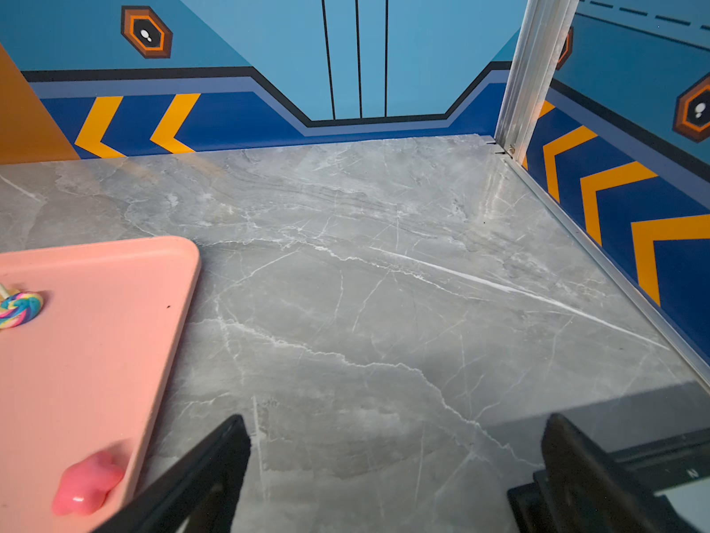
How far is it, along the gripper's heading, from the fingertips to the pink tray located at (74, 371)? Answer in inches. 2.7 inches.
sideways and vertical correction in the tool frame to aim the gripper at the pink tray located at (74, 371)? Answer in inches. Left: 7.6 inches, down: 1.9 inches.
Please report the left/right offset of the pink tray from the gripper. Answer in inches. Left: 7.6 inches.
